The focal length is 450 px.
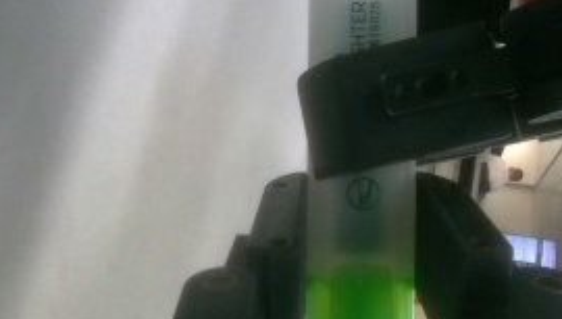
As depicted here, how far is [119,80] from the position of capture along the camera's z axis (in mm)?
137

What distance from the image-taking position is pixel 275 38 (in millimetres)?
235

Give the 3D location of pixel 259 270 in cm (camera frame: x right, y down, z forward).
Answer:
(-0.3, 1.7, 7.0)

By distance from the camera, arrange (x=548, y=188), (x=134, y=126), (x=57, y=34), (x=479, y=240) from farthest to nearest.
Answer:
(x=548, y=188), (x=134, y=126), (x=57, y=34), (x=479, y=240)

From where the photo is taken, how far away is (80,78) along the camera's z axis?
0.405 feet

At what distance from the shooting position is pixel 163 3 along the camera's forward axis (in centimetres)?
15.1

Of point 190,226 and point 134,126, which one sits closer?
point 134,126

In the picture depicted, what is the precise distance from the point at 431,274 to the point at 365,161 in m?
0.02

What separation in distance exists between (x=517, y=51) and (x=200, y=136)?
0.413ft

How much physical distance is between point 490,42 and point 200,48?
0.373ft

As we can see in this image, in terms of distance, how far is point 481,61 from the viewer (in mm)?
84

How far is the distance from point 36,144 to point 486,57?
10.3cm

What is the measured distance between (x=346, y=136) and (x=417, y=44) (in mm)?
22

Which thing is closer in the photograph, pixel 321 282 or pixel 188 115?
pixel 321 282

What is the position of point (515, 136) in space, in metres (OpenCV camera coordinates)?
(0.046, -0.005, 0.085)

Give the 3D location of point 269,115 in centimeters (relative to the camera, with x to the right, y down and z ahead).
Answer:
(-0.5, -2.3, 23.9)

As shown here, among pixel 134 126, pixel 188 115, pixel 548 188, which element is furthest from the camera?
pixel 548 188

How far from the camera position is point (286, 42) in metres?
0.25

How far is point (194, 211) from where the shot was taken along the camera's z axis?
0.596ft

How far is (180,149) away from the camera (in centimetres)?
16.7

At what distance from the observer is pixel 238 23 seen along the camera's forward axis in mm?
198
